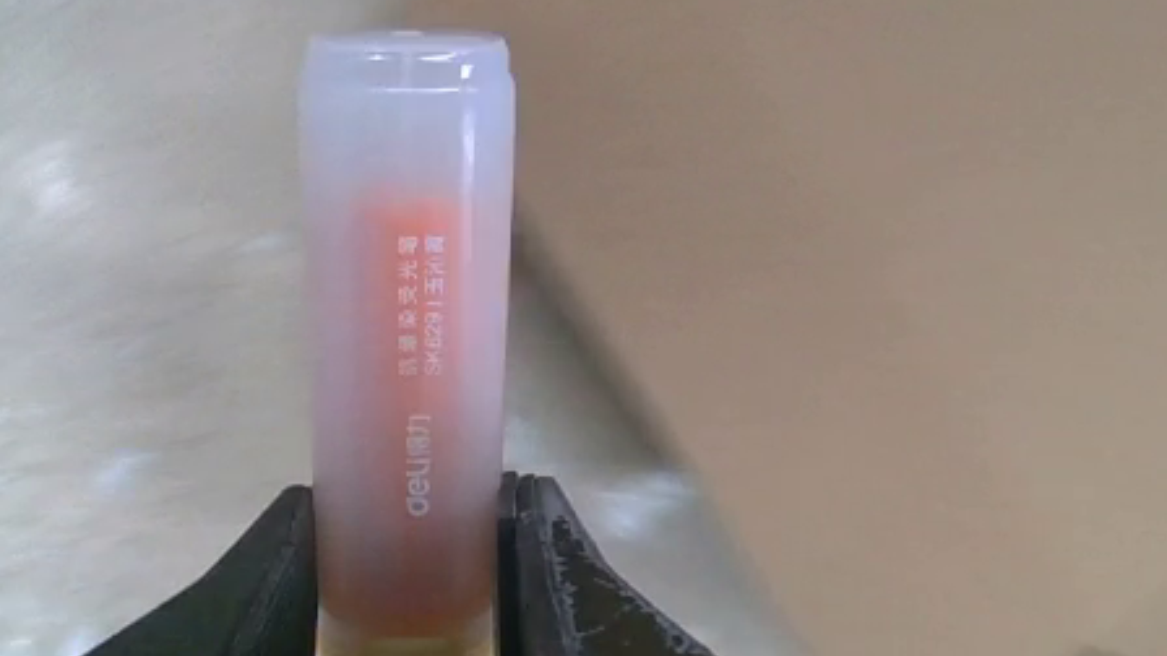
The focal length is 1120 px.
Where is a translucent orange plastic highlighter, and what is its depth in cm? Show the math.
Position in the image: (402, 92)
Endpoints: (316, 454), (498, 454)
Span in pixels = 498 - 316 = 182 px
Actual span ~ 2.1 cm
Depth = focal length * actual span / span in pixels = 1120 * 2.1 / 182 = 12.9 cm
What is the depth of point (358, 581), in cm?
13.3
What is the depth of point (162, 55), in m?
0.205
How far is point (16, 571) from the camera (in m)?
0.209
